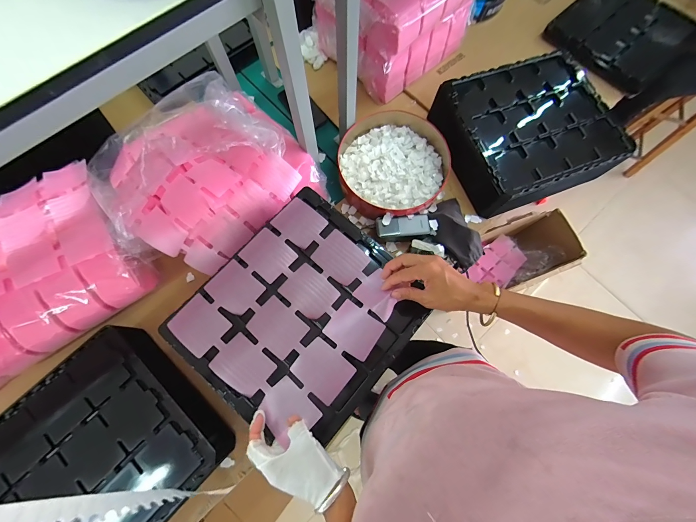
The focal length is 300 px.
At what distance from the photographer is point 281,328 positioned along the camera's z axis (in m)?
0.505

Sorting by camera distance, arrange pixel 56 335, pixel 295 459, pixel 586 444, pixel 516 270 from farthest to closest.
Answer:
pixel 516 270 > pixel 56 335 > pixel 295 459 > pixel 586 444

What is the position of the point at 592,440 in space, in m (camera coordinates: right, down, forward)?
(0.163, 0.120, 0.198)

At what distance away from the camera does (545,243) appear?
1.301 metres

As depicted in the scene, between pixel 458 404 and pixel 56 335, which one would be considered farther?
pixel 56 335

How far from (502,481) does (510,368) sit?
53.39 inches

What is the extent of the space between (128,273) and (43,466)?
13.79 inches

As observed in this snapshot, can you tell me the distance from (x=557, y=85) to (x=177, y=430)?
115.5cm

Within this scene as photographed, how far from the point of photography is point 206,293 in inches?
20.34

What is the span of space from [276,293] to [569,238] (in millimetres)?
1239

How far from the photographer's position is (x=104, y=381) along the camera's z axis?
1.824ft

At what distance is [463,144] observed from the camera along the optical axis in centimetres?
72.2

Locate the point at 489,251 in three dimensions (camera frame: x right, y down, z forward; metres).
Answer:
(0.614, -0.041, 1.287)

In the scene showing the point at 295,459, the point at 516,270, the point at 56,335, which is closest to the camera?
the point at 295,459

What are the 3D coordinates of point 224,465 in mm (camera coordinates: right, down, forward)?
(-255, 421, 613)

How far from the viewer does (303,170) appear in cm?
66.3

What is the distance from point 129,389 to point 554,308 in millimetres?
726

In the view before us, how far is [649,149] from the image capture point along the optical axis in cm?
160.9

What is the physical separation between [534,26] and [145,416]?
4.726 feet

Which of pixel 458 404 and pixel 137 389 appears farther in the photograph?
pixel 137 389

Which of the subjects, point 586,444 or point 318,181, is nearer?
point 586,444

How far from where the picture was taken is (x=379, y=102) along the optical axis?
0.854 meters

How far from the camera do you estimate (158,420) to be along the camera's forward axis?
0.540 m
